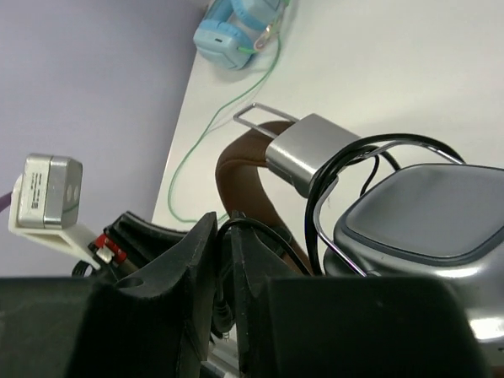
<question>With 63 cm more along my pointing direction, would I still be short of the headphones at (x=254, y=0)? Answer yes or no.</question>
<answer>No.</answer>
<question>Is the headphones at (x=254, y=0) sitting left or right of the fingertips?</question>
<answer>Right, no doubt.</answer>
